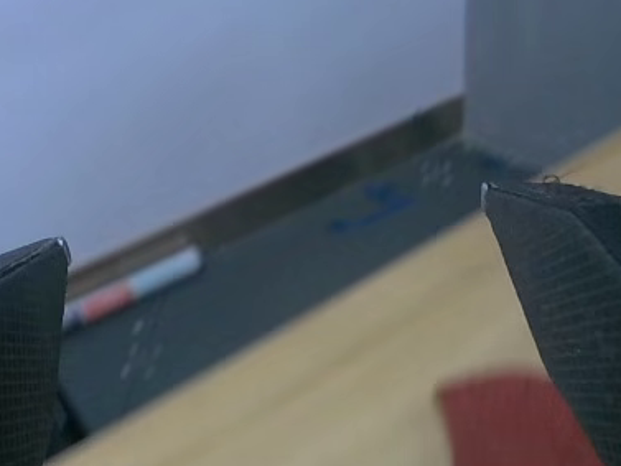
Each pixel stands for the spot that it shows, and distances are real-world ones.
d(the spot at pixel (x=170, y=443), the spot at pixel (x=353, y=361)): 0.093m
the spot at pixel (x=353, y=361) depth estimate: 0.317m
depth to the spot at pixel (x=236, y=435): 0.291m
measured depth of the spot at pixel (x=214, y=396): 0.304m
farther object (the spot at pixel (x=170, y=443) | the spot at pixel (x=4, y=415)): the spot at pixel (x=170, y=443)
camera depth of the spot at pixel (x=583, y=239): 0.080m
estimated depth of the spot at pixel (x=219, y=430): 0.292m
